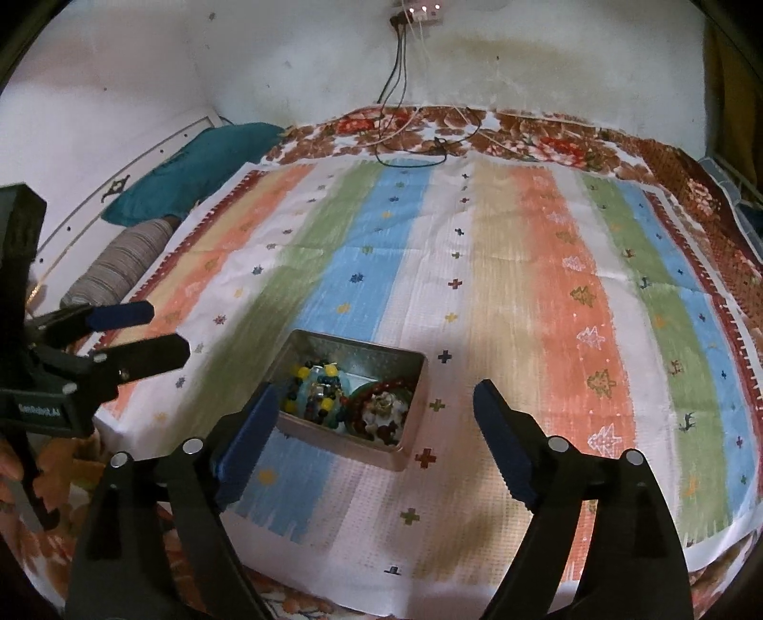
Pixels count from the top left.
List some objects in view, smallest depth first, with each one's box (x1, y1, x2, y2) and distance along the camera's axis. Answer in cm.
rectangular metal tray: [265, 330, 428, 471]; 28.9 cm
teal pillow: [101, 123, 283, 227]; 72.7 cm

